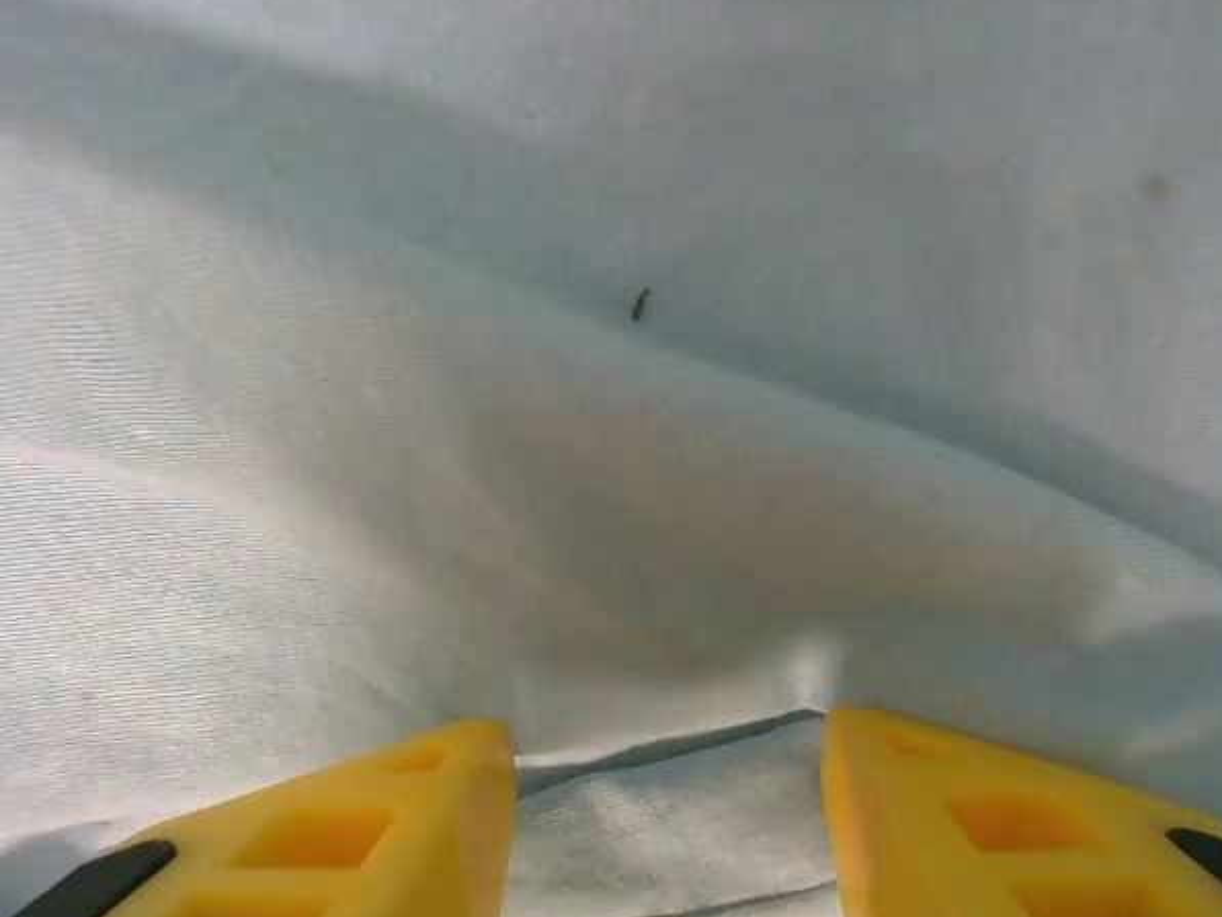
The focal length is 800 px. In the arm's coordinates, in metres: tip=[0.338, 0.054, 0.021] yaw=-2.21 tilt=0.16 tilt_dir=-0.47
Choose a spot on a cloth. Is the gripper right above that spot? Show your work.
Cloth: pixel (657, 796)
Going straight down, the gripper lands at: (669, 706)
Error right in the image ≈ -0.001 m
Error up in the image ≈ -0.015 m
Image right, in the arm's axes = (cos(yaw), sin(yaw)) = (cos(-2.21), sin(-2.21)) = (-0.597, -0.803)
Image up, in the arm's axes = (-sin(yaw), cos(yaw)) = (0.803, -0.597)
Move = error right * image right + error up * image up = -0.001 * (-0.597, -0.803) + (-0.015) * (0.803, -0.597) = (-0.011, 0.010) m
Goal = tip + move = (0.338, 0.054) + (-0.011, 0.010) = (0.327, 0.064) m
Distance to move = sqrt((-0.011)^2 + 0.010^2) = 0.015 m
Lined up (within 0.02 m)? 0.015 < 0.02, so yes
